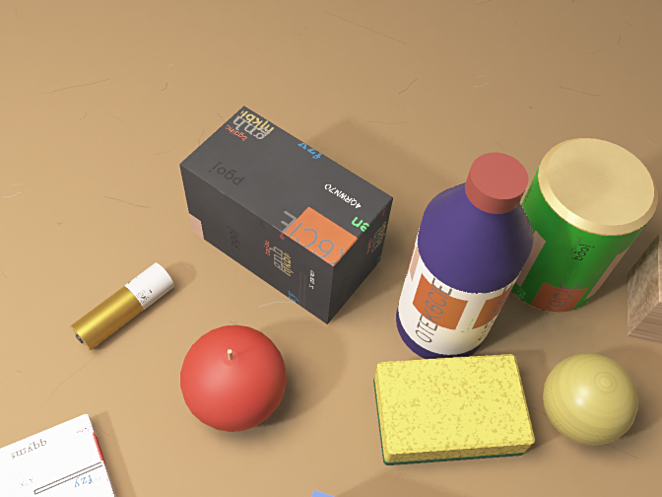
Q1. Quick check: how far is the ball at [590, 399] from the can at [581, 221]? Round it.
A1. About 11 centimetres

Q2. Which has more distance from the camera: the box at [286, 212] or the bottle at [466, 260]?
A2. The box

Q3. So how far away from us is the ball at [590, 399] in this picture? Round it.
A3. About 44 centimetres

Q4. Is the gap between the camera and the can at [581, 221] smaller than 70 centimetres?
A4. Yes

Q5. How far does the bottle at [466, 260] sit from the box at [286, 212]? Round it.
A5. About 12 centimetres

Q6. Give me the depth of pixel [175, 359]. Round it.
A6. About 50 centimetres

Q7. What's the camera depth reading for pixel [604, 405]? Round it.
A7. About 44 centimetres

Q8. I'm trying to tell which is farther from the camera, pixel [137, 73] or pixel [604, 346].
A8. Pixel [137, 73]

